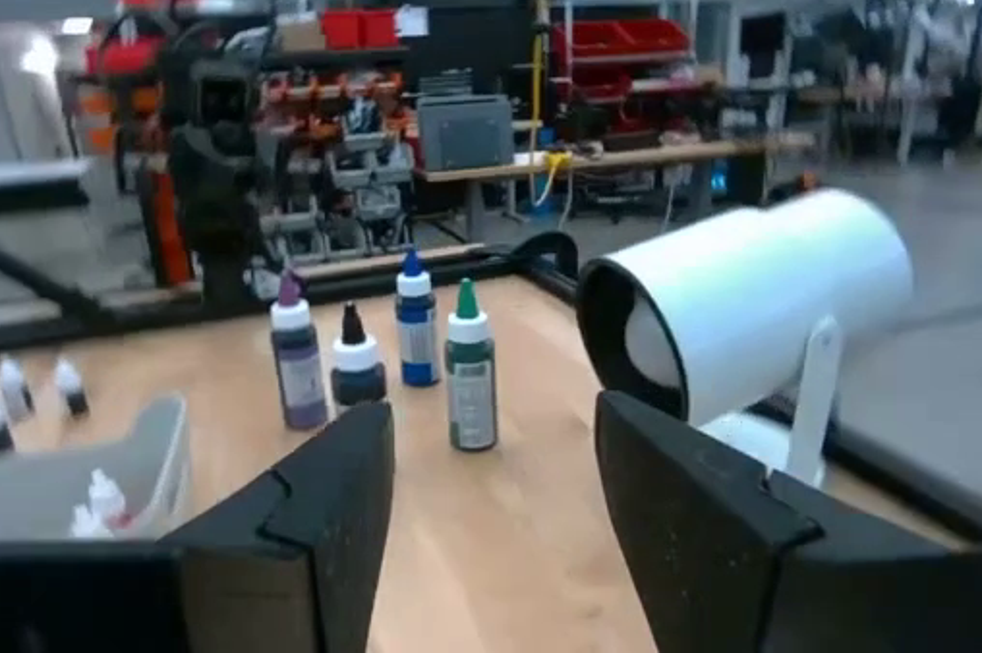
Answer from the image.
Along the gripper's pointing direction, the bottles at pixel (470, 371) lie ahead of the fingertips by 27.9 centimetres.
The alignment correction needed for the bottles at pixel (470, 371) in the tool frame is 1.2 centimetres right and 13.1 centimetres down.
